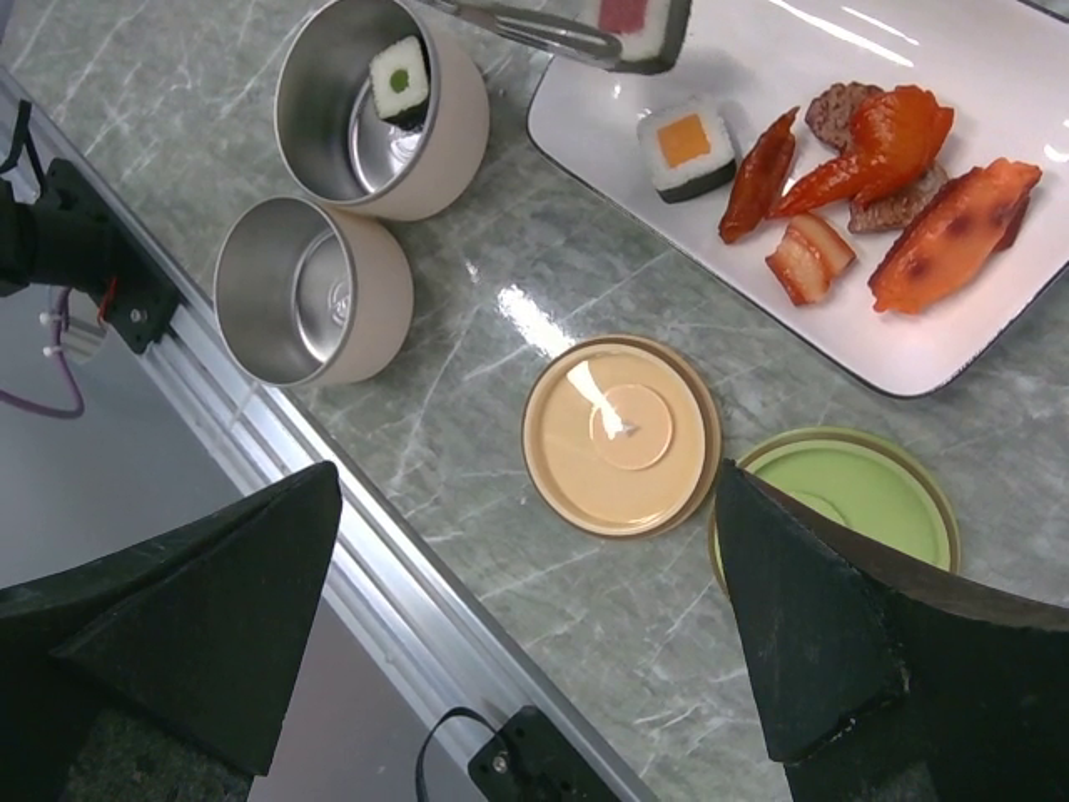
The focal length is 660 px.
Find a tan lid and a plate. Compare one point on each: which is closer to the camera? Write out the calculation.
Tan lid: pixel (622, 425), depth ~ 36.1 cm
Plate: pixel (762, 57), depth ~ 31.8 cm
Depths: 31.8 < 36.1
Closer: plate
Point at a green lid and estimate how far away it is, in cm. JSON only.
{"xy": [847, 475], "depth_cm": 31.4}
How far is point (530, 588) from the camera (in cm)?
40.4
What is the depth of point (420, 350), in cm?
42.9
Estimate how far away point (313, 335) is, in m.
0.46
